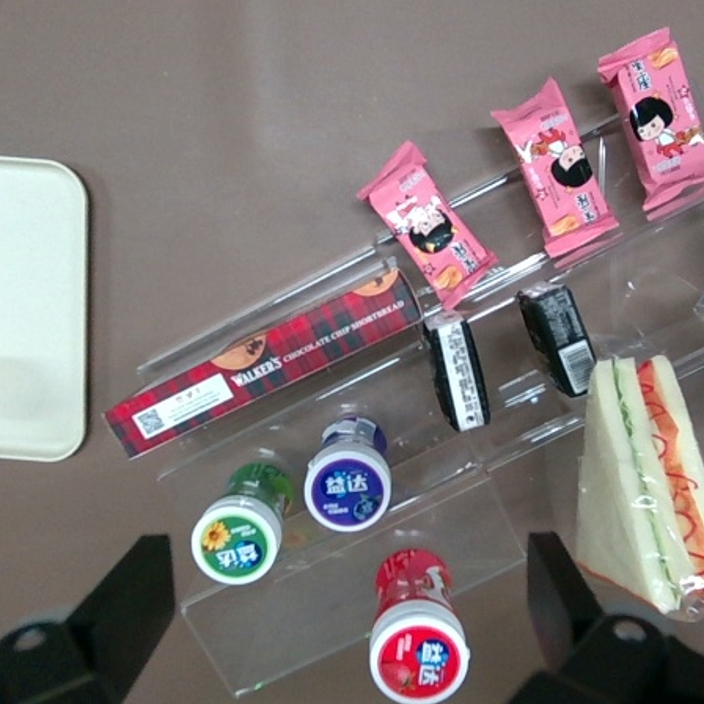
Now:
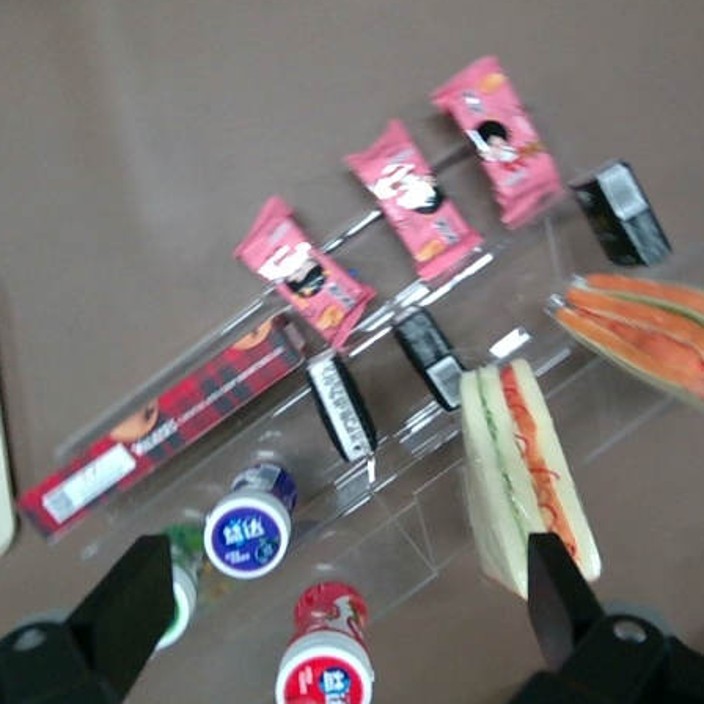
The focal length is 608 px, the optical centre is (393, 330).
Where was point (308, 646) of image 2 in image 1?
[409, 614]
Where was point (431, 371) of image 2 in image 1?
[562, 352]
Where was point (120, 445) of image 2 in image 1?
[220, 373]
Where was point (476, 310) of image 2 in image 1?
[589, 295]
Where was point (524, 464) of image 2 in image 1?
[661, 466]
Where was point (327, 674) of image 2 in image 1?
[426, 645]
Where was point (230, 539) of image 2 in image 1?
[331, 490]
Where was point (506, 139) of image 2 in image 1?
[669, 121]
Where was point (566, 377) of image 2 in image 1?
hidden
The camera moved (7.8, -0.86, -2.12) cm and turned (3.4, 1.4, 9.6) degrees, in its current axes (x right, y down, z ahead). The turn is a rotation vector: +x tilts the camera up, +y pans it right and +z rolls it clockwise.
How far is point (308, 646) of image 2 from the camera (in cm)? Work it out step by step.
Match in image 1: (409, 614)
Lens distortion: small
Without the rotation = (409, 614) rotated by (-3.4, -1.4, -9.6) degrees = (446, 653)
Parallax in x = 446 - 308 = 138 px
Pixels from centre = 446 - 393 = 53 px
Depth = (focal length * move right - pixels from centre * move ahead) / parallax = (608 * 7.8 - 53 * (-2.12)) / 138 = (4742.4 - (-112.36)) / 138 = 4854.76 / 138 = 35.2 cm
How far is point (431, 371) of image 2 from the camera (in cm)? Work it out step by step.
Match in image 1: (562, 352)
Lens distortion: small
Without the rotation = (562, 352) rotated by (-3.4, -1.4, -9.6) degrees = (551, 361)
Parallax in x = 551 - 431 = 120 px
Pixels from centre = 551 - 393 = 158 px
Depth = (focal length * move right - pixels from centre * move ahead) / parallax = (608 * 7.8 - 158 * (-2.12)) / 120 = (4742.4 - (-334.96)) / 120 = 5077.36 / 120 = 42.3 cm
